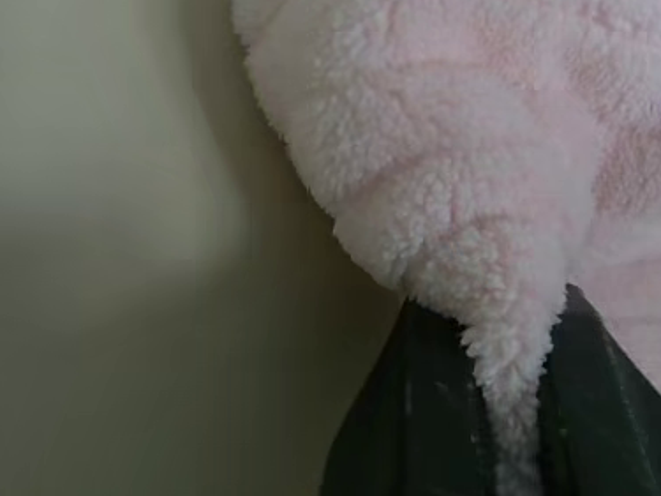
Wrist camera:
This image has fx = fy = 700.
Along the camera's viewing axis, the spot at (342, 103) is 79mm out.
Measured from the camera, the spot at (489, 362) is 66mm away.
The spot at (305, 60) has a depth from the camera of 81mm.
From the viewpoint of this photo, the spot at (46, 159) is 82mm away.
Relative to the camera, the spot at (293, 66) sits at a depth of 83mm.
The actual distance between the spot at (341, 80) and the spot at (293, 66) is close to 7mm.
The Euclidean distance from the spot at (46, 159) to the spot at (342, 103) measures 33mm.
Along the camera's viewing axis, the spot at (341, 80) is 79mm out.
